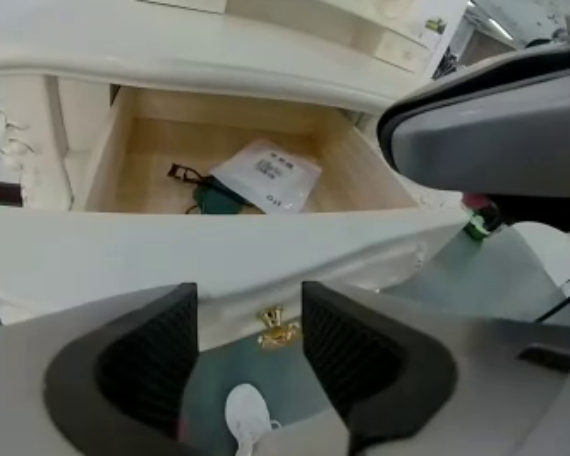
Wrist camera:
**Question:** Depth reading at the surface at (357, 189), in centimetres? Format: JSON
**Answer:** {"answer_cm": 34.0}

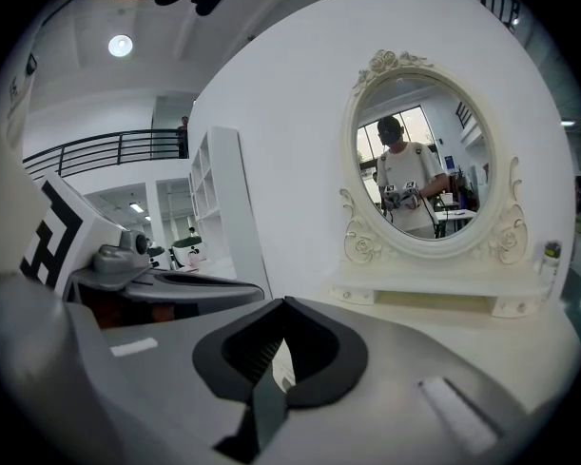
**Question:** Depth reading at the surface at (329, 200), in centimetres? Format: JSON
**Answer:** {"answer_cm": 60.0}

